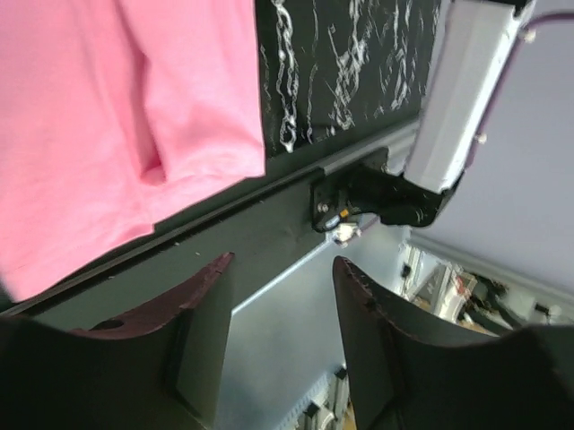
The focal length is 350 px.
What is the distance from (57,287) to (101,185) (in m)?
0.085

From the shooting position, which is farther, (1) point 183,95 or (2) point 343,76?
(2) point 343,76

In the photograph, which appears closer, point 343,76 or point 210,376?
point 210,376

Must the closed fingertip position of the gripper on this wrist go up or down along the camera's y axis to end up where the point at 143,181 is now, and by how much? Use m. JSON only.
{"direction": "up", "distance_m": 0.047}

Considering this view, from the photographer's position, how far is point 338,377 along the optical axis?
2.486ft

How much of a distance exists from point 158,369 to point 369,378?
49 millimetres

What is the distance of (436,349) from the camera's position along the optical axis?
0.150ft

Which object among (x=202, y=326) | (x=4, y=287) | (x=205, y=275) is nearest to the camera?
(x=202, y=326)

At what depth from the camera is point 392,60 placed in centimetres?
50.7

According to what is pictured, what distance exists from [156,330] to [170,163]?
0.198 meters

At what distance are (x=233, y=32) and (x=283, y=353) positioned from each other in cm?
44.7

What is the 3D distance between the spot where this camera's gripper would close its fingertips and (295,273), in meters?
0.349

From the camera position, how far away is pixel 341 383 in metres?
0.771

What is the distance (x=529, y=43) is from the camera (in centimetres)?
55.6

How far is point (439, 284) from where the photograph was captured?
1.209 meters

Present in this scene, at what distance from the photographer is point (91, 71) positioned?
21.4cm

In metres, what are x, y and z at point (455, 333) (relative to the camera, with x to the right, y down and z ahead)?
(0.033, 0.023, 0.069)

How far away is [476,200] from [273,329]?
0.479 meters

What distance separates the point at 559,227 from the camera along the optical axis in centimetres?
59.0

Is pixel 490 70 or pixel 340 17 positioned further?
pixel 340 17

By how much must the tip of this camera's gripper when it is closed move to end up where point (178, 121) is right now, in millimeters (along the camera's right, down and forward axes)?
(-78, -90, 106)

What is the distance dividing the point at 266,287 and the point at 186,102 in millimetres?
261

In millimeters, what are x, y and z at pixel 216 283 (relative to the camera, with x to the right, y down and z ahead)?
(-22, 20, 108)

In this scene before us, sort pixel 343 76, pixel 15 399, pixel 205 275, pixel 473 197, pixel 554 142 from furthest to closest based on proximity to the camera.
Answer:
1. pixel 473 197
2. pixel 554 142
3. pixel 343 76
4. pixel 205 275
5. pixel 15 399

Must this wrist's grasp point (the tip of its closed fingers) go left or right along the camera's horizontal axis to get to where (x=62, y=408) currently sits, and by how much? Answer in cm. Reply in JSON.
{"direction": "left", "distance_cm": 2.5}

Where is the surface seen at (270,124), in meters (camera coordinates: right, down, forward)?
(-0.018, -0.097, 0.360)

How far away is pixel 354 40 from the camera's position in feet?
1.383
